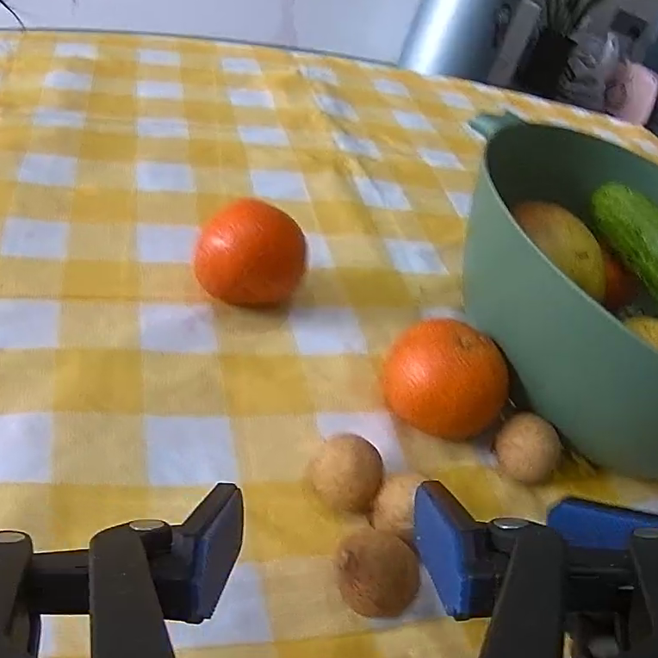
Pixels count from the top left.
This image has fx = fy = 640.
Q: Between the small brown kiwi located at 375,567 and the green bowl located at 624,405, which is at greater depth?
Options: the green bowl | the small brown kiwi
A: the green bowl
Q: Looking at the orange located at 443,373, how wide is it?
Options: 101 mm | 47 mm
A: 47 mm
